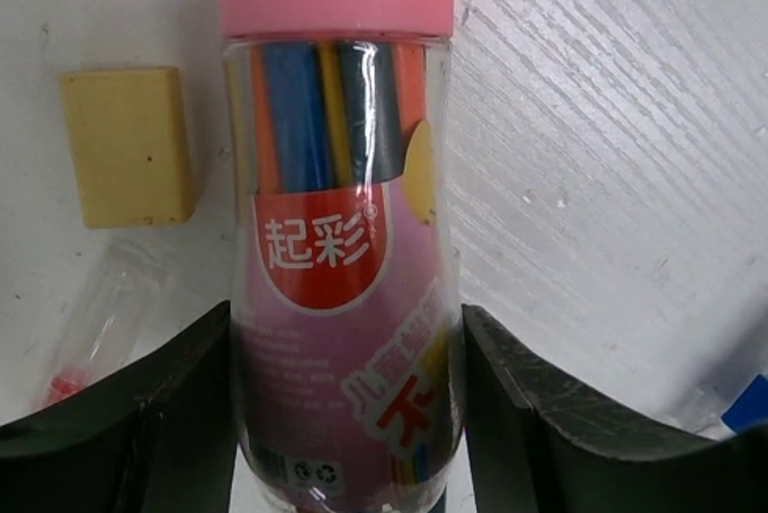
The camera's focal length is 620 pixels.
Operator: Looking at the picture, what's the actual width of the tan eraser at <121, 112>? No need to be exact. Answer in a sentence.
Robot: A grasp on the tan eraser at <121, 112> requires a jaw opening of about 2 centimetres.
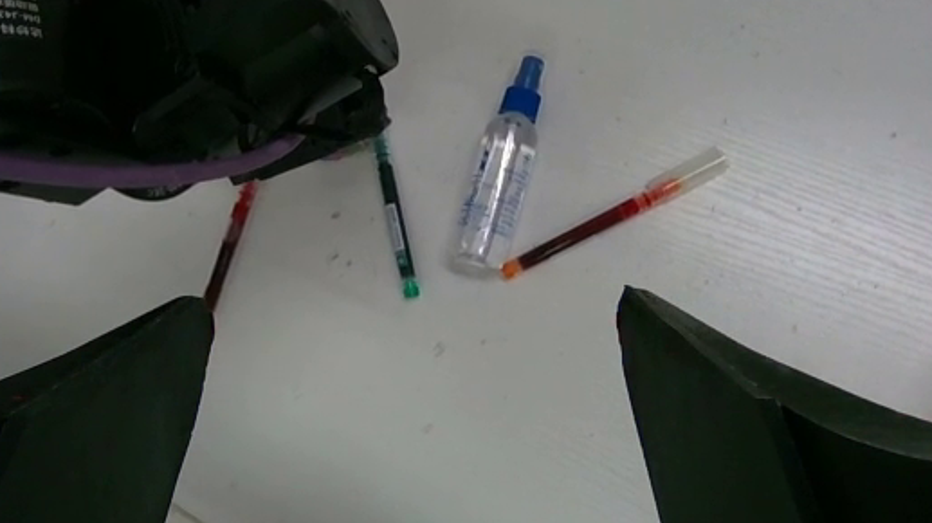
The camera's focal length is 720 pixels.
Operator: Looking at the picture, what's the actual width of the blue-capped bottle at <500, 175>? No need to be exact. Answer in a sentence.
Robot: A grasp on the blue-capped bottle at <500, 175> requires a jaw opening of about 3 centimetres.
